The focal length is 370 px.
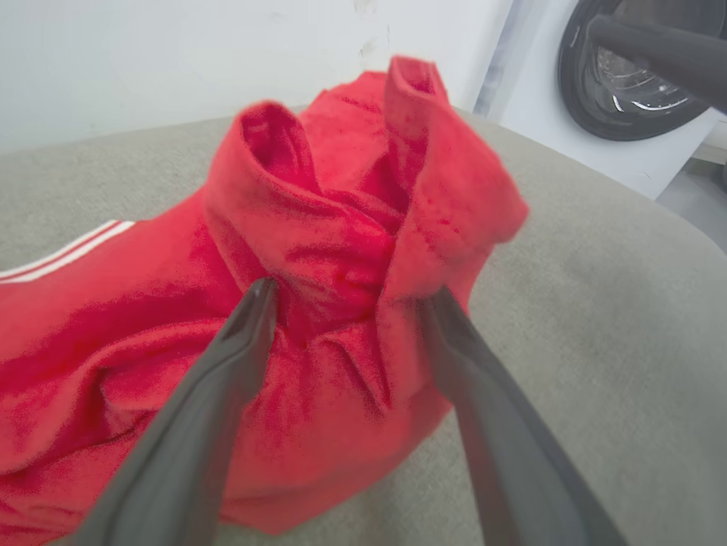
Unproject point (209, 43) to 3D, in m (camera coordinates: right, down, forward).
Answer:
(-0.205, -0.304, 0.470)

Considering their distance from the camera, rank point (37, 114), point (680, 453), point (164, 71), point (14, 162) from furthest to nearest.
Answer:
1. point (164, 71)
2. point (37, 114)
3. point (14, 162)
4. point (680, 453)

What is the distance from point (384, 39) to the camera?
2.155ft

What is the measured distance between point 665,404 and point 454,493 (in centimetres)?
15.1

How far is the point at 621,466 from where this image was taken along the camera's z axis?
17.5 centimetres

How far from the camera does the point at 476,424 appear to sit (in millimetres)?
68

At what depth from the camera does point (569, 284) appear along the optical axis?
258 mm

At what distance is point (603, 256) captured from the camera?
29.6cm

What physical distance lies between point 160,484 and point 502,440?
0.054 m

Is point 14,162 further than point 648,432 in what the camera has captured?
Yes

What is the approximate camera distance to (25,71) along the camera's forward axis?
1.183 feet

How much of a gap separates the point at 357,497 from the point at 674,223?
43.2cm

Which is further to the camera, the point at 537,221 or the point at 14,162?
the point at 537,221

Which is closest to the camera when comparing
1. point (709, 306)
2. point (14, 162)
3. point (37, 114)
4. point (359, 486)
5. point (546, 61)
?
point (359, 486)

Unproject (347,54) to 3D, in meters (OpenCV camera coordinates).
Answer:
(-0.029, -0.379, 0.625)

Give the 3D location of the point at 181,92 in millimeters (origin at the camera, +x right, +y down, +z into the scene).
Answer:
(-247, -244, 483)

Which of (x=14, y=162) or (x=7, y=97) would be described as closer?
(x=14, y=162)

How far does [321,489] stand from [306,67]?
625mm

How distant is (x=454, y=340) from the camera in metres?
0.081

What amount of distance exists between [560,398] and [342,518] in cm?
12.6

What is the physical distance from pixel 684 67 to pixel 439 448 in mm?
181

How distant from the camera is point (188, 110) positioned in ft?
1.653

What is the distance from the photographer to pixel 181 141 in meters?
0.284
